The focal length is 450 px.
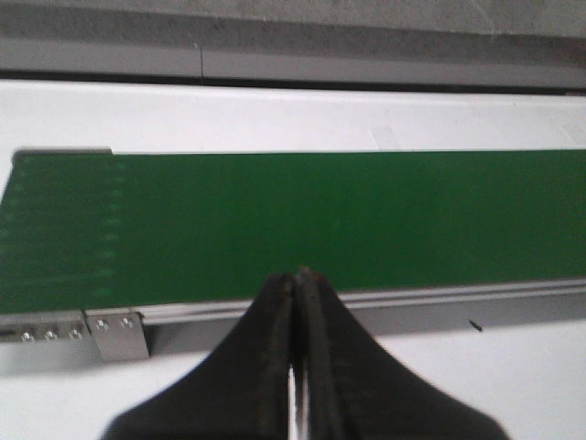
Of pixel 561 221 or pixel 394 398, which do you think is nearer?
pixel 394 398

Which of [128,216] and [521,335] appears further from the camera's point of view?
[521,335]

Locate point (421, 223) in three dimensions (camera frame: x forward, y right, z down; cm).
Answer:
(38.2, 10.8, 2.0)

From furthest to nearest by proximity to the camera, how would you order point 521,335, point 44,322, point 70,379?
1. point 521,335
2. point 70,379
3. point 44,322

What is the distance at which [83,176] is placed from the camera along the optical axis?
37.6cm

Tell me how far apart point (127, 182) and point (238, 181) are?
0.301 feet

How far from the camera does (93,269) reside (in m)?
0.32

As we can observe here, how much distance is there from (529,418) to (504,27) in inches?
18.42

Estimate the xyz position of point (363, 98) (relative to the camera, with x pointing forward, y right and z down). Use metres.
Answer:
(0.617, 0.096, -0.139)

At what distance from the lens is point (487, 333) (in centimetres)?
39.6

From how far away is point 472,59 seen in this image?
23.82 inches

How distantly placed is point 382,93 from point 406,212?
29.2 cm

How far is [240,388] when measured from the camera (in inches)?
2.66

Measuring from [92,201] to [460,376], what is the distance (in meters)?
0.33

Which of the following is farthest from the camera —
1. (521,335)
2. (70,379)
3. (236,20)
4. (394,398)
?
(236,20)

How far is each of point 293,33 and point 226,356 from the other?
525mm

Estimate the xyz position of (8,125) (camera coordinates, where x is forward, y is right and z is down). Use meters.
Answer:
(0.504, -0.317, -0.083)

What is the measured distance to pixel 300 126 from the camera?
56.1cm

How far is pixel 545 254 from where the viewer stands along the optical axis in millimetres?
373

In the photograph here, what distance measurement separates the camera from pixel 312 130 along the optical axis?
0.56m

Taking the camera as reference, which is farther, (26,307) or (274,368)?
(26,307)

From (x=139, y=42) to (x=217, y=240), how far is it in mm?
319

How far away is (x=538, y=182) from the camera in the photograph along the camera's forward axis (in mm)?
433
